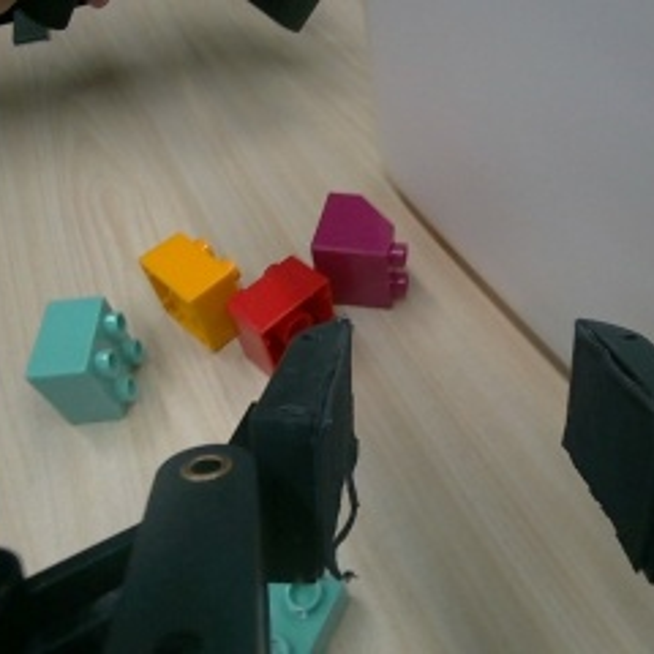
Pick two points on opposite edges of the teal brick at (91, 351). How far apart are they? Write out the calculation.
Actual span: about 4.3 cm
Edge pixels: (68, 421), (108, 302)
Span in pixels = sqrt((108 - 68)^2 + (421 - 302)^2) = 126 px
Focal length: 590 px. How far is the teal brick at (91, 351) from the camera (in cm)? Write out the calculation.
Distance from the camera = focal length * actual span / span in pixels = 590 * 4.3 / 126 = 20.1 cm
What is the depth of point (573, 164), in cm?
15.1
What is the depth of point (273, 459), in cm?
7.2
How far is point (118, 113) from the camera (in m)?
0.323
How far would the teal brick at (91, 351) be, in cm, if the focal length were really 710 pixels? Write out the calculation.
Distance from the camera = focal length * actual span / span in pixels = 710 * 4.3 / 126 = 24.2 cm
